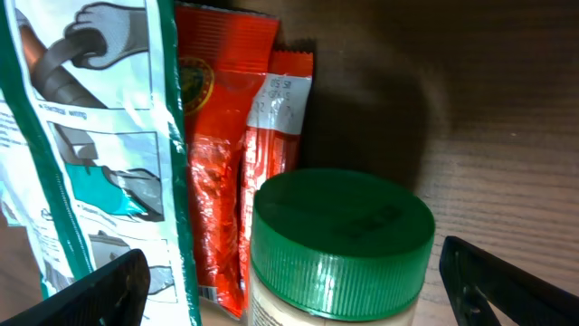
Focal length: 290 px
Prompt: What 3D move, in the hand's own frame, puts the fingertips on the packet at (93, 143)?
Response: left by 7.8cm, then up by 2.9cm, then forward by 3.8cm

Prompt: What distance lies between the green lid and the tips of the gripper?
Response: 2.1cm

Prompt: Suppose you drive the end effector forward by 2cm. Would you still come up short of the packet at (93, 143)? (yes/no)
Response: yes

